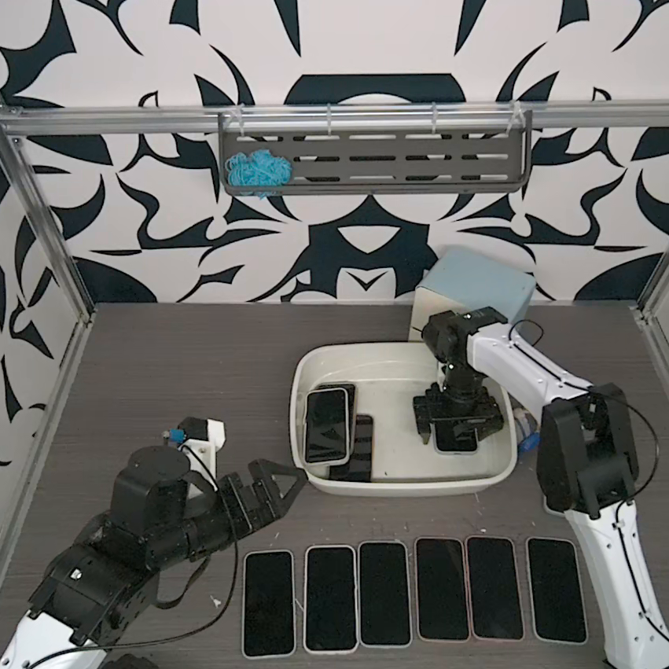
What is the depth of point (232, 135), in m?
0.941
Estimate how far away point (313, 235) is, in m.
1.143
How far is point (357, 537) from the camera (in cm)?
91.8
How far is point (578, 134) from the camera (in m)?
0.983
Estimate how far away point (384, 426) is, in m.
1.030
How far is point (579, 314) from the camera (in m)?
1.251
